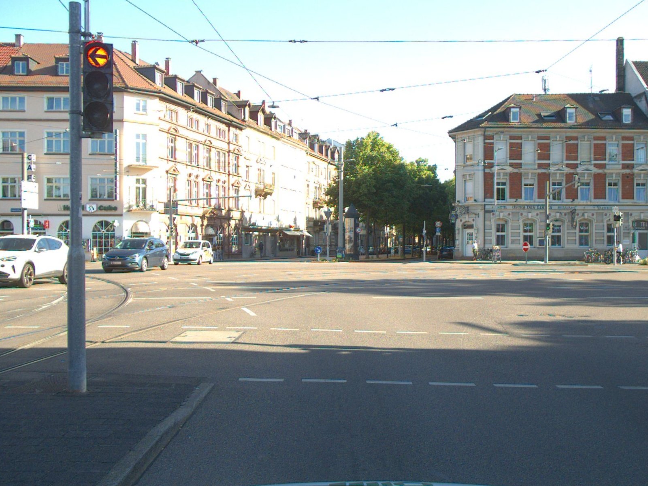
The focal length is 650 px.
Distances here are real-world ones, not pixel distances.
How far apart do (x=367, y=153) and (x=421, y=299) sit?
174 ft

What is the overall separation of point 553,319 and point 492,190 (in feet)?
152

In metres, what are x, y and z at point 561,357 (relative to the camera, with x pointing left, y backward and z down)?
(-3.15, -8.60, 1.45)

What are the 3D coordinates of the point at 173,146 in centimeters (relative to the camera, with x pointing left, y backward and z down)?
(1427, -6260, -870)

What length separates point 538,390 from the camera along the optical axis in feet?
21.9

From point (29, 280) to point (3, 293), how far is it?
1.96 metres

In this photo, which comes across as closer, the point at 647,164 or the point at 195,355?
the point at 195,355

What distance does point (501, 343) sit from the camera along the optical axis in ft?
31.5

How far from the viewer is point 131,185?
57.9 metres

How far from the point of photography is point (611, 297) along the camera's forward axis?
17101 mm

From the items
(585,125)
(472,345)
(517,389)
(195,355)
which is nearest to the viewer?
(517,389)

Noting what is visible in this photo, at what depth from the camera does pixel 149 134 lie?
58.9 m

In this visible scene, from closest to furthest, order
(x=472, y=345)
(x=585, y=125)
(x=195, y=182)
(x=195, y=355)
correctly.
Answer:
(x=195, y=355), (x=472, y=345), (x=585, y=125), (x=195, y=182)

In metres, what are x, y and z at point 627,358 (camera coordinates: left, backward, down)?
(-4.09, -8.68, 1.48)

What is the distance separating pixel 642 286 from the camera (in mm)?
21041

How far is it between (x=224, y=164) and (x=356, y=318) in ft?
206

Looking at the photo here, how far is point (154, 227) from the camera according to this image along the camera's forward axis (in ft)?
194

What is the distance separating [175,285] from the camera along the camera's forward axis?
67.2 feet

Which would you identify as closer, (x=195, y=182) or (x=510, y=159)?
(x=510, y=159)

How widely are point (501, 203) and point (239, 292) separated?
142ft

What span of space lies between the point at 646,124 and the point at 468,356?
56461 millimetres

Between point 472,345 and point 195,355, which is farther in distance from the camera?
point 472,345

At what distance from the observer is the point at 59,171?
2279 inches
